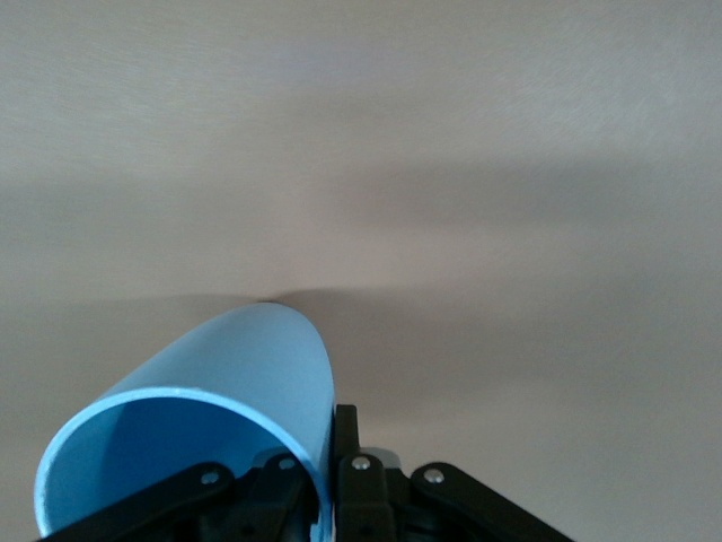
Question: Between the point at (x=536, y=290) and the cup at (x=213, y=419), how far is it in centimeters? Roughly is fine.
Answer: 17 centimetres

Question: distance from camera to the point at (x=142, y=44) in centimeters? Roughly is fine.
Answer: 19 centimetres

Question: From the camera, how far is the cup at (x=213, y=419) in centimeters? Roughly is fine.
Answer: 19 centimetres

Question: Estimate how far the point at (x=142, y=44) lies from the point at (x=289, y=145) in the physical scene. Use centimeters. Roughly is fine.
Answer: 8 centimetres

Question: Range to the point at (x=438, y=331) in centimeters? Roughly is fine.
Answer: 24 centimetres

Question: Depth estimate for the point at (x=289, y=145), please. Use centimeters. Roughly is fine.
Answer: 20 centimetres

